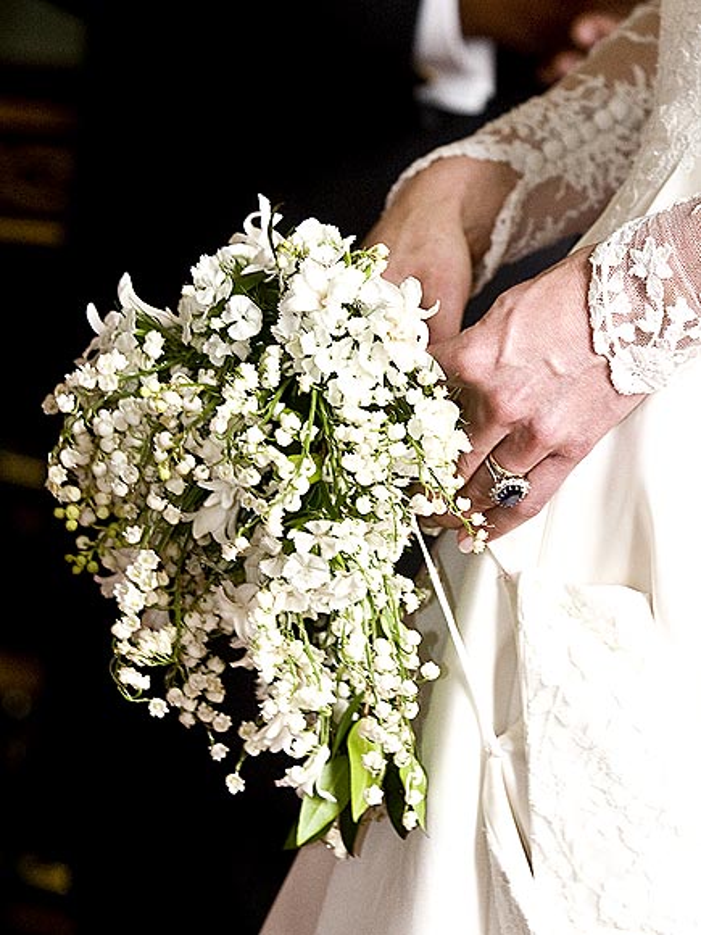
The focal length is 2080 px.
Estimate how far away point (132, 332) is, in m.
0.922
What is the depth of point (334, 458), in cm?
89.5
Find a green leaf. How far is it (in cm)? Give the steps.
Position in the image: (360, 769)
Opposite edges: (358, 721), (358, 819)
Size in the image = 819 - 721 = 98 px
Real size ≈ 4.7 cm
Depth = focal length · real size / size in the image = 2080 · 4.7 / 98 = 99.8 cm
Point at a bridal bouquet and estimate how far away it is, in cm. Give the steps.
Position in the image: (266, 511)
Opposite edges: (261, 197), (310, 840)
Size in the image = √((310 - 261)² + (840 - 197)²) = 645 px
Real size ≈ 28.4 cm
Depth = focal length · real size / size in the image = 2080 · 28.4 / 645 = 91.6 cm
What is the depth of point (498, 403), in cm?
95.7
